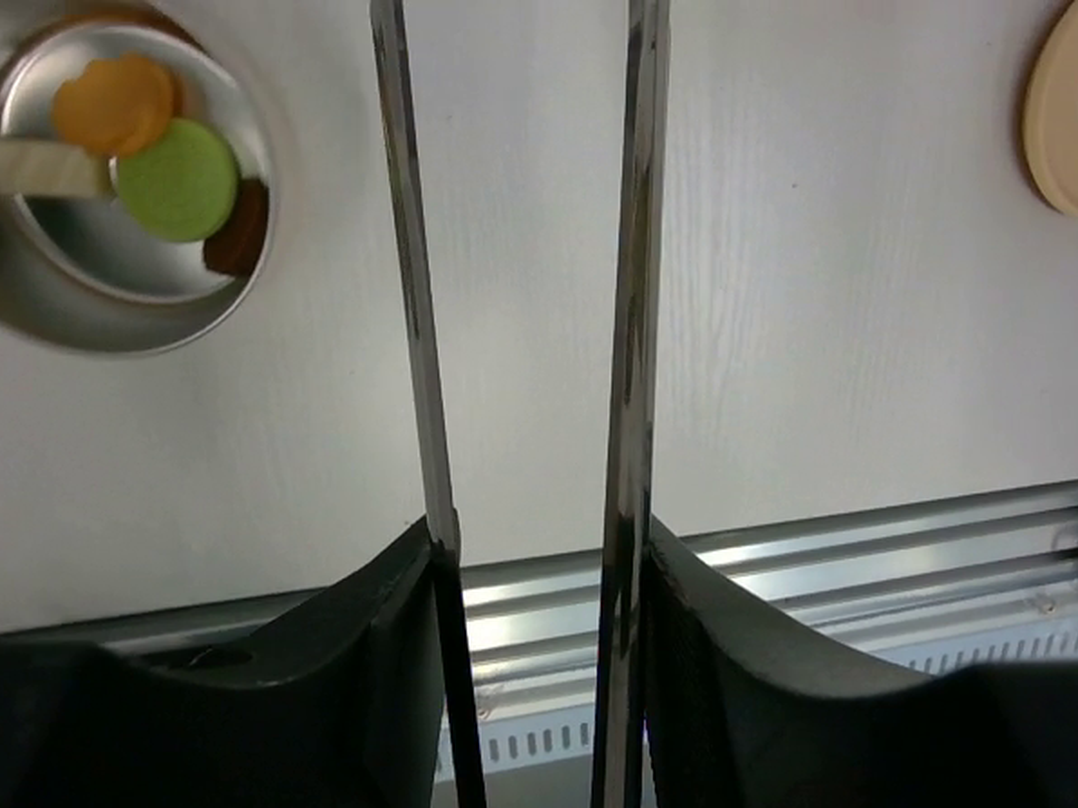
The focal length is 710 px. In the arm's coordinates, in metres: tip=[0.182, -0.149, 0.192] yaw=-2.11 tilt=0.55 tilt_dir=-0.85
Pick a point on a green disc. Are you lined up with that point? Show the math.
Green disc: at (176, 185)
Where the gripper would land: (468, 340)
Error right in the image ≈ -0.105 m
Error up in the image ≈ 0.069 m
Image right, in the arm's axes = (cos(yaw), sin(yaw)) = (cos(-2.11), sin(-2.11)) = (-0.513, -0.858)
Image up, in the arm's axes = (-sin(yaw), cos(yaw)) = (0.858, -0.513)
Move = error right · image right + error up · image up = -0.105 · (-0.513, -0.858) + 0.069 · (0.858, -0.513) = (0.113, 0.055) m
New position = tip + move = (0.182, -0.149) + (0.113, 0.055) = (0.295, -0.094) m
Length of the move = √(0.113² + 0.055²) = 0.126 m
Lined up (within 0.02 m)? 0.126 ≥ 0.02, so no
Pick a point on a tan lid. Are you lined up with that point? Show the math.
Tan lid: at (1064, 94)
Where the gripper would land: (468, 340)
Error right in the image ≈ 0.265 m
Error up in the image ≈ 0.101 m
Image right, in the arm's axes = (cos(yaw), sin(yaw)) = (cos(-2.11), sin(-2.11)) = (-0.513, -0.858)
Image up, in the arm's axes = (-sin(yaw), cos(yaw)) = (0.858, -0.513)
Move = error right · image right + error up · image up = 0.265 · (-0.513, -0.858) + 0.101 · (0.858, -0.513) = (-0.049, -0.279) m
New position = tip + move = (0.182, -0.149) + (-0.049, -0.279) = (0.133, -0.428) m
Length of the move = √((-0.049)² + (-0.279)²) = 0.283 m
Lined up (within 0.02 m)? 0.283 ≥ 0.02, so no
